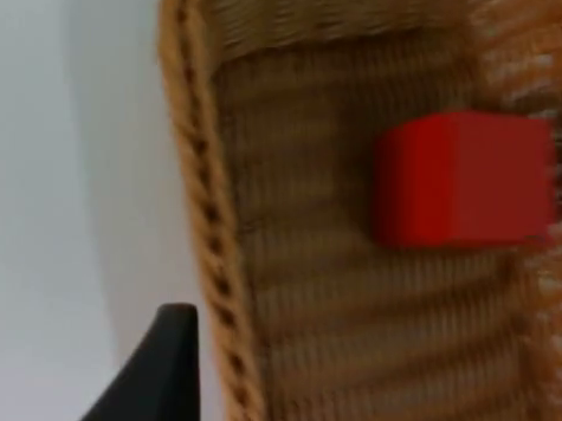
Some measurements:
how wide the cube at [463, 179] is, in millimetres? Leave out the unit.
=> 50
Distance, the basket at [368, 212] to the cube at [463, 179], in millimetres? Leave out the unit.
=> 54
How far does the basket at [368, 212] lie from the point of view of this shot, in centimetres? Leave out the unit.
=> 31.4
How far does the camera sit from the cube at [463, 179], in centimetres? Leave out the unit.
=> 26.9
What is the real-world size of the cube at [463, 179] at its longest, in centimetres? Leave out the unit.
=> 7.0
